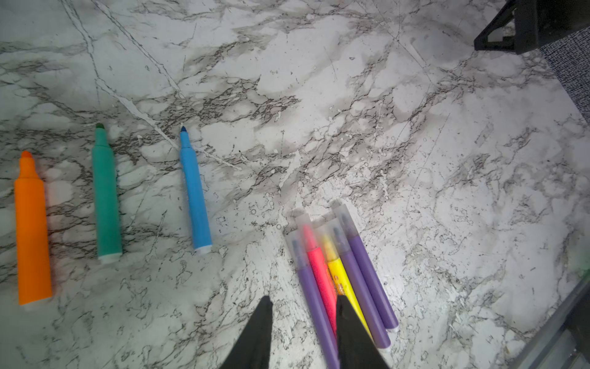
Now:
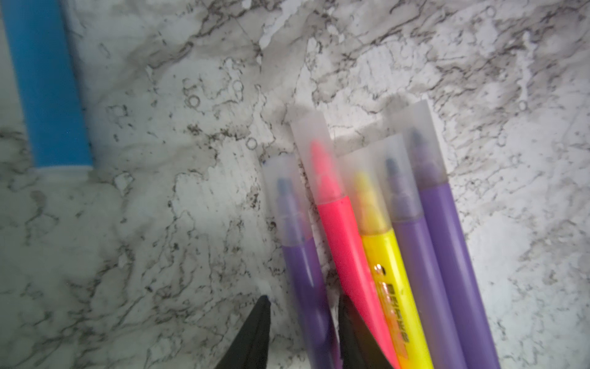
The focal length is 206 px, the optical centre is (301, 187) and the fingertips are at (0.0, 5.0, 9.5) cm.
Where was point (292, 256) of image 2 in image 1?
[302, 274]
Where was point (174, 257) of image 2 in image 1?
[246, 285]
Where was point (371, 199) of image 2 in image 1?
[329, 246]
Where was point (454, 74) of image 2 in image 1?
[357, 189]
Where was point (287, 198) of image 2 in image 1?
[298, 248]
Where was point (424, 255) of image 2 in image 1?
[354, 268]
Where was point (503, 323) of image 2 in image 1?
[403, 298]
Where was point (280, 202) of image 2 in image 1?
[295, 250]
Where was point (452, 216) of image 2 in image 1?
[363, 249]
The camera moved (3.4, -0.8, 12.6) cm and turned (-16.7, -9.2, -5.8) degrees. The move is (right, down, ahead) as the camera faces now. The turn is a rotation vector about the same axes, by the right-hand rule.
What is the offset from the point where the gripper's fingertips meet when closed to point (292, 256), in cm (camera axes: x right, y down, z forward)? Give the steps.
Match in image 1: (302, 274)
Lens distortion: small, but non-square pixels can throw off triangulation
Depth ≈ 9.1 cm
Right of the camera ≈ -0.4 cm
Down from the camera ≈ 2.8 cm
Offset = (right, down, depth) - fingertips = (-0.4, 2.8, 9.1) - (0.0, 5.0, 9.5) = (-0.4, -2.2, -0.4) cm
Between the fingers? no
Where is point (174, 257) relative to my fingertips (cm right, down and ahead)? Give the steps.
Match in image 1: (246, 285)
Lens distortion: small
Without the rotation = (246, 285) rotated by (16.7, 9.2, 5.8) degrees = (278, 213)
Parallax in x = 278 - 174 = 104 px
Pixels from centre = 278 - 301 = -23 px
Depth = (focal length × move right - pixels from centre × move ahead) / parallax = (206 × 3.4 - (-23) × 12.6) / 104 = (700.4 - (-289.8)) / 104 = 990.2 / 104 = 9.5 cm
Right of the camera ≈ -5.9 cm
Down from the camera ≈ 3.0 cm
Offset = (right, down, depth) - fingertips = (-5.9, 3.0, 9.5) - (0.0, 5.0, 9.5) = (-5.9, -2.0, 0.0) cm
Between the fingers? no
